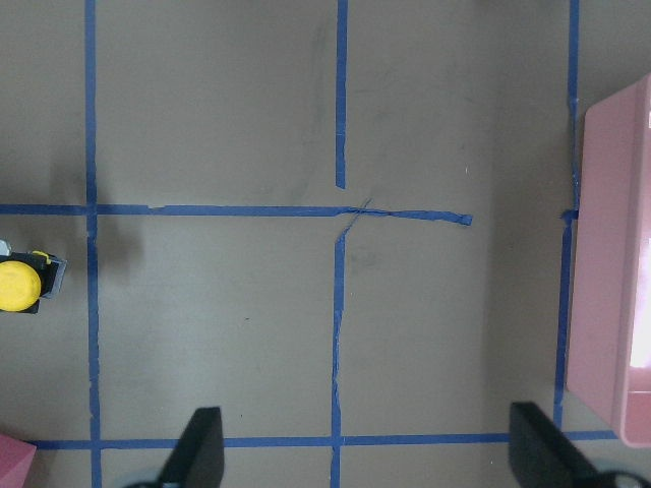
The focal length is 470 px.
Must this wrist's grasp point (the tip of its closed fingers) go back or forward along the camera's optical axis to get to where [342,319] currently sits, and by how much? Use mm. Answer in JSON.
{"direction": "forward", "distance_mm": 324}

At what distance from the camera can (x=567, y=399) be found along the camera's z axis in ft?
1.656

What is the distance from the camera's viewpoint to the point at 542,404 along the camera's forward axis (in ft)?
1.652

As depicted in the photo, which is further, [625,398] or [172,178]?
[172,178]

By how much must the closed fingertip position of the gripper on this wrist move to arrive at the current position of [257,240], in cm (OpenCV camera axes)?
(-8.1, -6.3, 31.3)

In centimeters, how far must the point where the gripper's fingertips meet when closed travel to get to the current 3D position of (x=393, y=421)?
36.2

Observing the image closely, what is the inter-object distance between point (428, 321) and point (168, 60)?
36.7 cm

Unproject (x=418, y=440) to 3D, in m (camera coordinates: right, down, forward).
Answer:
(0.097, 0.206, 0.498)

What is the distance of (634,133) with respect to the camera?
1.313 ft

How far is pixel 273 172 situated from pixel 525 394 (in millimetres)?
353

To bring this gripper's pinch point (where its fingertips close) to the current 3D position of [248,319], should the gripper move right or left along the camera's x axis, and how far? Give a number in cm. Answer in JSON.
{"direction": "left", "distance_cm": 9.1}

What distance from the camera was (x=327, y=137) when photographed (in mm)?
470

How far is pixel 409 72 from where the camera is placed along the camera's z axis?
0.471 metres

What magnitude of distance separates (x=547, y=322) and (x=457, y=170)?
18.8cm

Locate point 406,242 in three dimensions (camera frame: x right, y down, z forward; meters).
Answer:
(0.081, -0.003, 0.483)

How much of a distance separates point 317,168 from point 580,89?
0.922 ft

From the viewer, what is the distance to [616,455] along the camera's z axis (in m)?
0.514

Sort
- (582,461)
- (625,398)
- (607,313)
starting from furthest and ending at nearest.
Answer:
1. (607,313)
2. (625,398)
3. (582,461)

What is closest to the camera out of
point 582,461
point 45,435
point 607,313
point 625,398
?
point 582,461

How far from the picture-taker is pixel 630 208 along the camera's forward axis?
1.324 ft

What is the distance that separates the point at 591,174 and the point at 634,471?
0.333m

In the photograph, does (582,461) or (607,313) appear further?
(607,313)

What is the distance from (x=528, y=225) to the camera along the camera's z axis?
0.489 meters

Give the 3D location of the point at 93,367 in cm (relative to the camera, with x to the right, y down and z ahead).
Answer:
(-23.4, 12.2, 47.2)

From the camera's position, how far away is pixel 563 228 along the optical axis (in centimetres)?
49.1

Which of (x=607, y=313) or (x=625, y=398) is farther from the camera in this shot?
(x=607, y=313)

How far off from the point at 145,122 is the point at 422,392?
1.282ft
